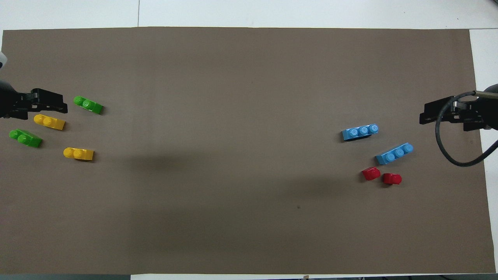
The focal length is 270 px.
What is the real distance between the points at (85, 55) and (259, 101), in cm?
60.4
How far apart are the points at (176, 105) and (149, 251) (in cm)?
46.2
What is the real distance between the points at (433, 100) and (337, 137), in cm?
34.4
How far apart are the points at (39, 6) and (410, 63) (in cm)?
127.8
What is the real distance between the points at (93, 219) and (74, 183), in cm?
13.0
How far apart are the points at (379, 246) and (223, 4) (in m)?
0.937
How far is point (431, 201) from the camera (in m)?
0.840
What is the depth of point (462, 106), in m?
0.422
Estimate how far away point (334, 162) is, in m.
0.852
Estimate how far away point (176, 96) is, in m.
0.879
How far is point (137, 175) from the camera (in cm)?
84.1
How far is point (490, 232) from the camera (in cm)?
81.9
